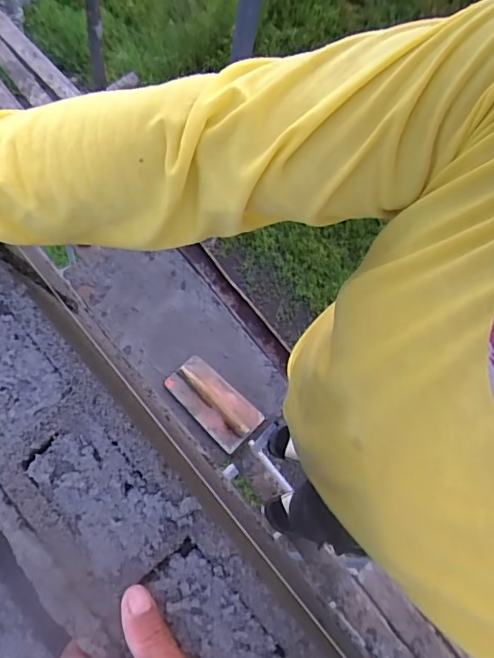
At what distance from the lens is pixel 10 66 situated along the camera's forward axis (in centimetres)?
186.4

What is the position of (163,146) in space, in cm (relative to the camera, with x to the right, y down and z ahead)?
(-5.3, -11.6, 29.9)

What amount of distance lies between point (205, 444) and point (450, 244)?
120.9 cm

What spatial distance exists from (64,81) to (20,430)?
1943mm

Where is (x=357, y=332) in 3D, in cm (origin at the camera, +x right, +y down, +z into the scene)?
(7.5, 0.2, 31.9)

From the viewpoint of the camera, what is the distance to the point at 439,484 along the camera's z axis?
25.2 cm

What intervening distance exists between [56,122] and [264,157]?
147 millimetres

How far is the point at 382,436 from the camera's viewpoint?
0.992ft

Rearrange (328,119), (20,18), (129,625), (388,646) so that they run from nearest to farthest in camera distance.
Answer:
1. (328,119)
2. (129,625)
3. (388,646)
4. (20,18)

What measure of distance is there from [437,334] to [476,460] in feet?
0.22

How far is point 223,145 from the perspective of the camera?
0.954ft

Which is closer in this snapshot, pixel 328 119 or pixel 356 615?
pixel 328 119

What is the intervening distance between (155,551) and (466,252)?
265 mm

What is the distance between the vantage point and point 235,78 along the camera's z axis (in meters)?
0.29

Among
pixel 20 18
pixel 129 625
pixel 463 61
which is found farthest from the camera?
pixel 20 18

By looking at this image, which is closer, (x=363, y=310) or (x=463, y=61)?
(x=463, y=61)

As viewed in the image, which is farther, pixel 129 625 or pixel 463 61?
pixel 129 625

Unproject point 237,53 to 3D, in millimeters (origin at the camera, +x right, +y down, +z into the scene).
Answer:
(-22, -634, 1078)

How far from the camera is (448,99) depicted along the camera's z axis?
228mm

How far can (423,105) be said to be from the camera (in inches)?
9.28

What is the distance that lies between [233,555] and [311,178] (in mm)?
249

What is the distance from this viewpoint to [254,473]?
1378 mm

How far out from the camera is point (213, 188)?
1.011 feet
